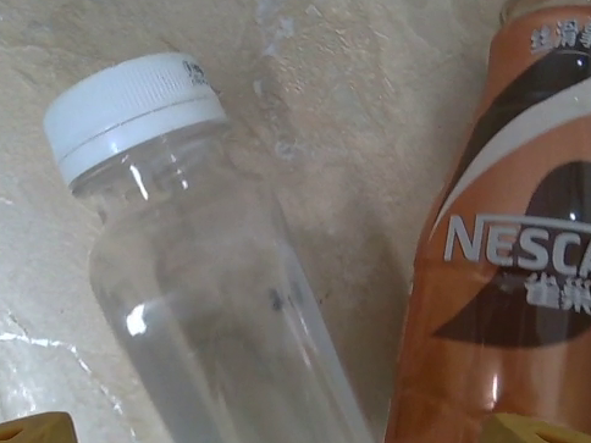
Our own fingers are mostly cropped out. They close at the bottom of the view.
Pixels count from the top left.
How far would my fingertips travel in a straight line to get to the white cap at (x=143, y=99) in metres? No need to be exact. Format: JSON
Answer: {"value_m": 0.07}
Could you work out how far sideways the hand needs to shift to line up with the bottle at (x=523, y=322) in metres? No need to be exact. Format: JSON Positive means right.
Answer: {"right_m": 0.06}
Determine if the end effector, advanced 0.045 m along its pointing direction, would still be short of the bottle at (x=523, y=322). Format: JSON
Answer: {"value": false}
